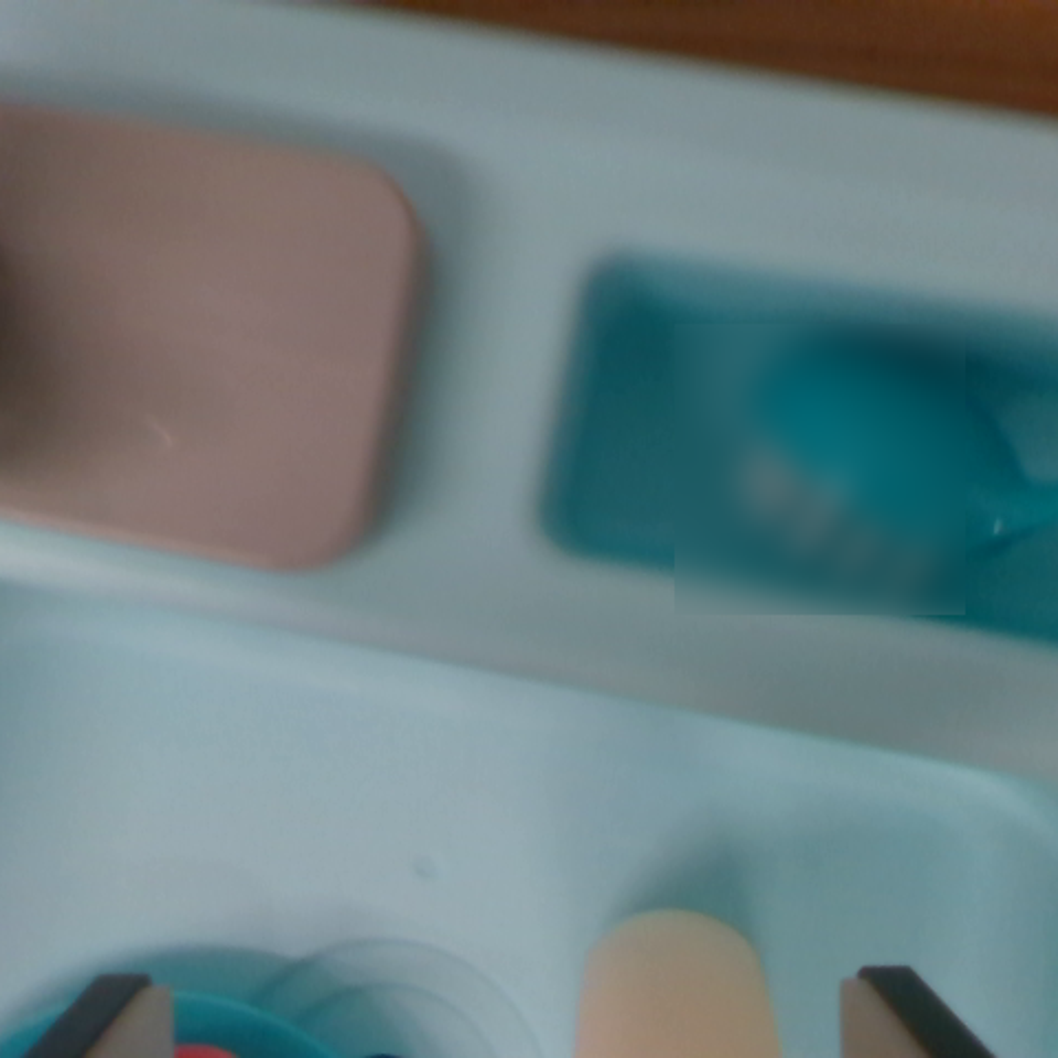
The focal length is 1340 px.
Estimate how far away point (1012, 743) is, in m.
0.164
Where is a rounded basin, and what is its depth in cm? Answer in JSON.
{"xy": [347, 818], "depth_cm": 23.3}
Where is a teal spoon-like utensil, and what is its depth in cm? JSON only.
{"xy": [876, 474], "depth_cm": 17.4}
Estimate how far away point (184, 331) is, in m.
0.155
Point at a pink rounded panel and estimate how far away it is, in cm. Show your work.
Position in the image: (181, 318)
Edge pixels: (49, 523), (120, 119)
Span in pixels = sqrt((120 - 49)**2 + (523 - 119)**2) = 410 px
Physical span ~ 4.7 cm
Distance from the camera = focal length * physical span / span in pixels = 1340 * 4.7 / 410 = 15.4 cm
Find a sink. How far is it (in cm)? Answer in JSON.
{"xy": [347, 750], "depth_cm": 23.3}
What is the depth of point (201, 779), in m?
0.235
